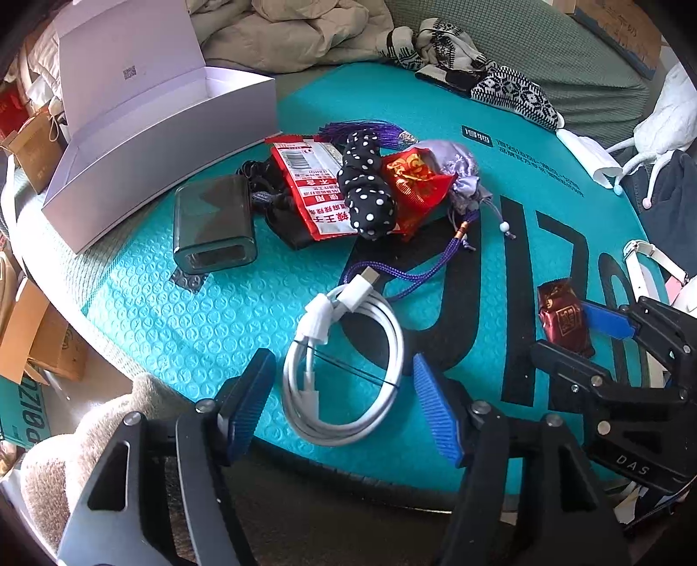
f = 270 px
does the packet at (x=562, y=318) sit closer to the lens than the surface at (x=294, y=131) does Yes.
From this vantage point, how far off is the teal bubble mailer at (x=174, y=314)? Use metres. The teal bubble mailer at (x=174, y=314) is at a depth of 0.15 metres.
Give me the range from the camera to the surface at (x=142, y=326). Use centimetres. From the lens, the surface at (x=142, y=326) is about 14 centimetres away.
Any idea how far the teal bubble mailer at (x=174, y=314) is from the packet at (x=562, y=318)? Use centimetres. Measured in 3D, the distance from the teal bubble mailer at (x=174, y=314) to the packet at (x=562, y=318) is 26 centimetres.
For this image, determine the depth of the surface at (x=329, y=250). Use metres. In camera coordinates, the surface at (x=329, y=250) has a depth of 0.18 metres.
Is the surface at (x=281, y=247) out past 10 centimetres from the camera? Yes.
